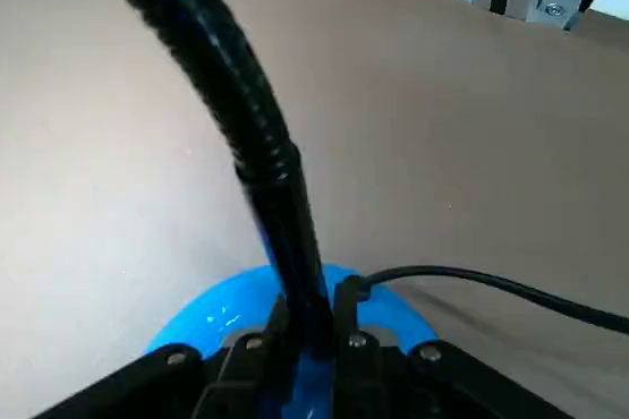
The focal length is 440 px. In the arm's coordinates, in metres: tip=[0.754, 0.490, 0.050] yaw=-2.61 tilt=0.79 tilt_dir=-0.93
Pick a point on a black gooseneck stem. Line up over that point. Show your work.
Black gooseneck stem: at (212, 75)
Spot straight below the gripper: (320, 302)
Offset right in the picture ≈ 0.004 m
Offset up in the picture ≈ -0.007 m, ignoring height (the point only appears above the landing spot because of the viewpoint)
Picture right, in the arm's axes = (cos(yaw), sin(yaw)) = (cos(-2.61), sin(-2.61)) = (-0.862, -0.507)
Picture up, in the arm's axes = (-sin(yaw), cos(yaw)) = (0.507, -0.862)
Move = offset right * picture right + offset up * picture up = 0.004 * (-0.862, -0.507) + (-0.007) * (0.507, -0.862) = (-0.007, 0.004) m
Target = tip + move = (0.754, 0.490) + (-0.007, 0.004) = (0.747, 0.494) m
Distance to move = sqrt((-0.007)^2 + 0.004^2) = 0.008 m
Lined up to begin with (within 0.02 m)? 0.008 < 0.02, so yes
